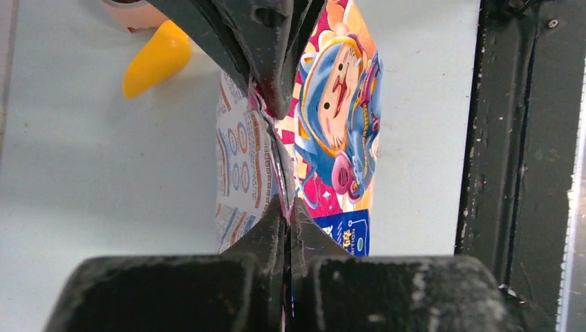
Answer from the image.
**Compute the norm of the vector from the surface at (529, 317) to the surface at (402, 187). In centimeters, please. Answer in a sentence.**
Going straight from the surface at (529, 317) to the surface at (402, 187) covers 22 centimeters.

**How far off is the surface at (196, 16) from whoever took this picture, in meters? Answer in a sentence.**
Along the camera's viewing axis, the surface at (196, 16) is 0.08 meters out.

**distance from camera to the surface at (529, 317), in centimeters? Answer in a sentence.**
The surface at (529, 317) has a depth from the camera of 37 centimeters.

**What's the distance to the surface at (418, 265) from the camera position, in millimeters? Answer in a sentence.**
Relative to the camera, the surface at (418, 265) sits at a depth of 34 millimeters.

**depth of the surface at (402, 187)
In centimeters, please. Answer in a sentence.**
The distance between the lens and the surface at (402, 187) is 39 centimeters.

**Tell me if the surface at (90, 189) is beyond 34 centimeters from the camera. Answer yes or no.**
Yes.

